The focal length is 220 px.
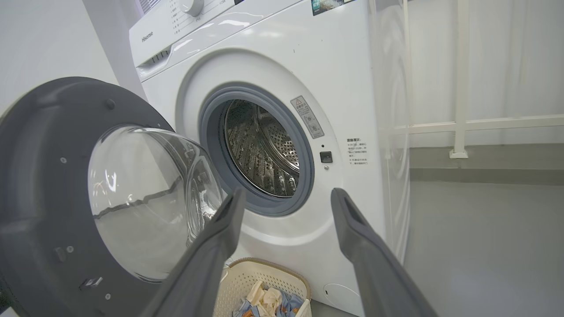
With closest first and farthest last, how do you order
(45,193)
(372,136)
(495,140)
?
(45,193)
(372,136)
(495,140)

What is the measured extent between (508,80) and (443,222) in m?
0.613

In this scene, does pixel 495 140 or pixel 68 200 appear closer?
pixel 68 200

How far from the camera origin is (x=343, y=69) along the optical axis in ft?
0.992

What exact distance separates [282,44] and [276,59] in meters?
0.024

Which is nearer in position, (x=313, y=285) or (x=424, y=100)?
(x=313, y=285)

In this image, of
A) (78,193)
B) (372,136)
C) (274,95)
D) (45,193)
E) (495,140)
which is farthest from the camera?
(495,140)

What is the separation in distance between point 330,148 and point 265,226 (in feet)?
1.031

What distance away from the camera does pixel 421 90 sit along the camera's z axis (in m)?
0.960

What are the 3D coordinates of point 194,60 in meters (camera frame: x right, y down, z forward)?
(-0.175, -0.197, 0.436)

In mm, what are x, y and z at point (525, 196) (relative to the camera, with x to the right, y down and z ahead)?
(908, 142, 762)

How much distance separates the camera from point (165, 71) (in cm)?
50.0

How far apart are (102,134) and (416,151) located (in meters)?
1.234

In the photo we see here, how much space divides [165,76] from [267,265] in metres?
0.563

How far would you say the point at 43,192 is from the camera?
21.1cm

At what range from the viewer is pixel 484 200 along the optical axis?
807 mm

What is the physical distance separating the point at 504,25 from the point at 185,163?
1160mm

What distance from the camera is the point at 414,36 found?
0.894 m

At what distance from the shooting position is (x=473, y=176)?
34.75 inches

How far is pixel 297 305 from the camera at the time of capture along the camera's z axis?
56.2 centimetres

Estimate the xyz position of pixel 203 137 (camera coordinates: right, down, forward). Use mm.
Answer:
(-199, -54, 558)

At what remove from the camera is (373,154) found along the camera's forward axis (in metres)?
0.330

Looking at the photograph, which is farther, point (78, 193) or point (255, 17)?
point (255, 17)
